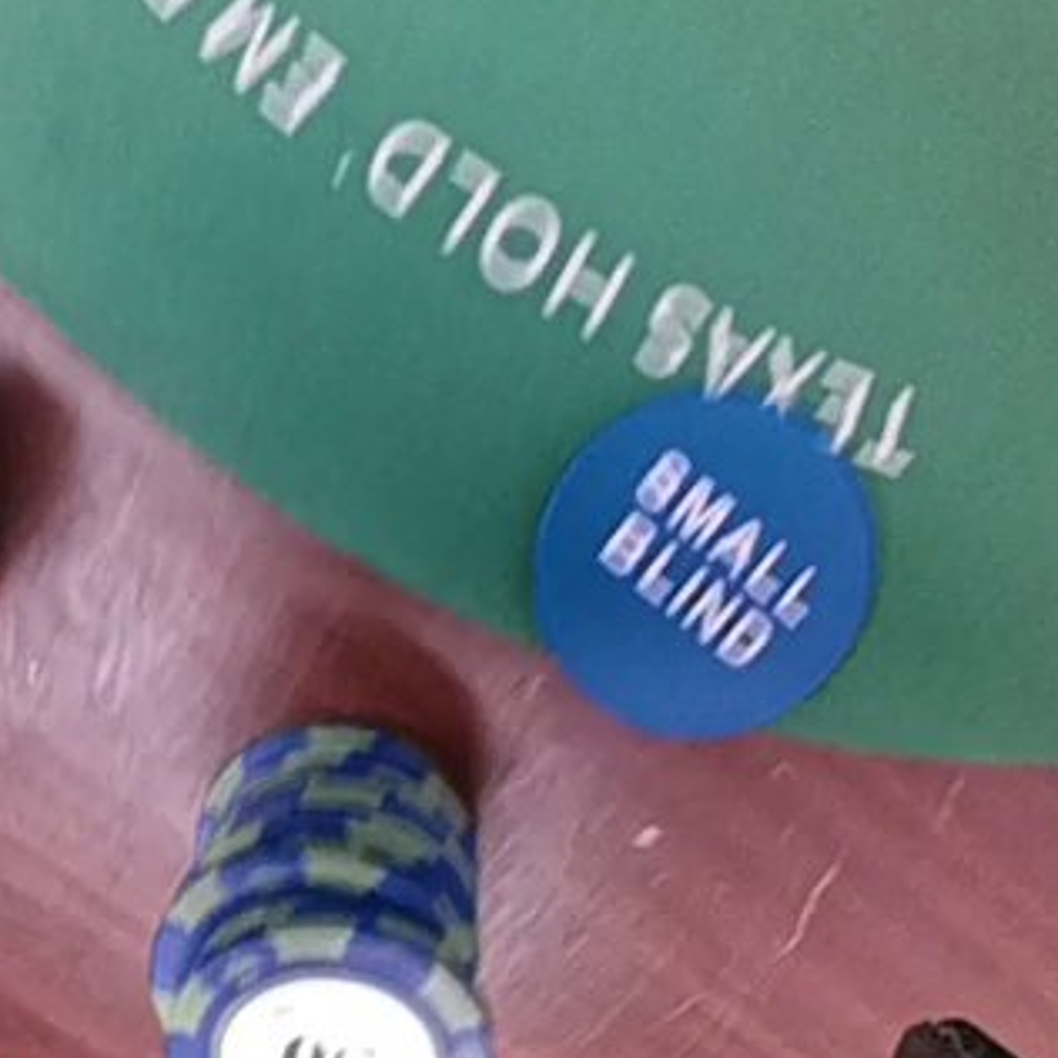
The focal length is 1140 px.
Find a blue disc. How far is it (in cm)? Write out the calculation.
Location: (704, 544)
Endpoints: (581, 688), (825, 445)
Size in the image = √((825 − 581)² + (688 − 445)²) = 344 px
Real size ≈ 4.8 cm
Depth = focal length × real size ÷ size in the image = 1140 × 4.8 ÷ 344 = 15.9 cm
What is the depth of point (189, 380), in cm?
15.4
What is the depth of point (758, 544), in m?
0.151
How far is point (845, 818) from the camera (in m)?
0.164
